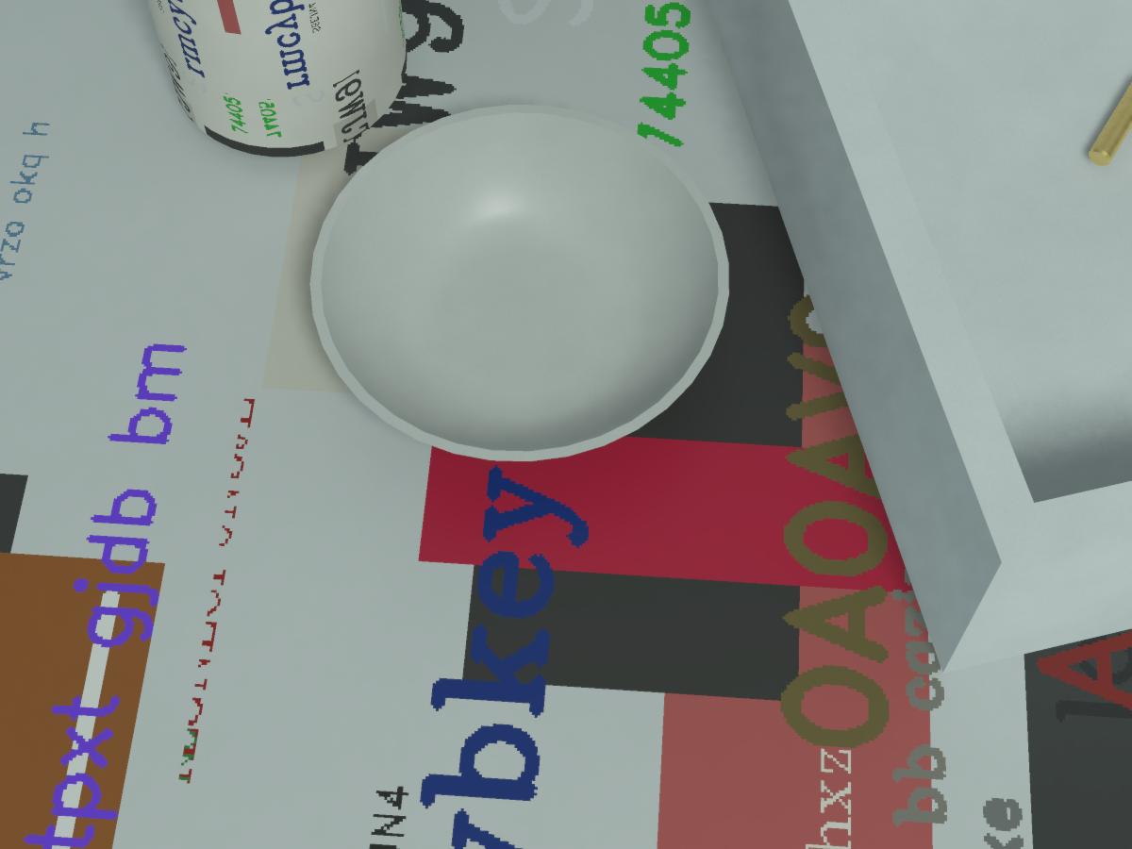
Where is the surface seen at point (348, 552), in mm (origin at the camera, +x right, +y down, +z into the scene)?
(-60, 35, 501)

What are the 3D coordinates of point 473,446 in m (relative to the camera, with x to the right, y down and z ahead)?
(-0.025, 0.006, 0.483)

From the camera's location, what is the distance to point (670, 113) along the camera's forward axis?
0.569 metres

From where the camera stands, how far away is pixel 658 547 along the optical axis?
0.502 metres

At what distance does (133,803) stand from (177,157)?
0.202 metres

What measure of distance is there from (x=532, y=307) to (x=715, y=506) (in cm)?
8.0

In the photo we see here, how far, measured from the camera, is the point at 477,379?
1.710 feet

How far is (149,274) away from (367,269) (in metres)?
0.069

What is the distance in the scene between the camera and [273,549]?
0.502m

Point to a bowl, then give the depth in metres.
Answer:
(520, 282), 0.536 metres

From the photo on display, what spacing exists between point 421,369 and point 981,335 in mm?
162

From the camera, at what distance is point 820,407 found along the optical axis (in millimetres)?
521

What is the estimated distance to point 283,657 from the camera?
48.7 cm

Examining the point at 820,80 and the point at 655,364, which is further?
the point at 655,364

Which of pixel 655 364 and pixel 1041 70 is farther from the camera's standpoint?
pixel 1041 70

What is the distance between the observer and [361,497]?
50.9 centimetres

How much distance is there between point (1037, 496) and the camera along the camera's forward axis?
0.505 m

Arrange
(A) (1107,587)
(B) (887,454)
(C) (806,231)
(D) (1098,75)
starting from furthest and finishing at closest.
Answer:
(D) (1098,75) → (C) (806,231) → (B) (887,454) → (A) (1107,587)
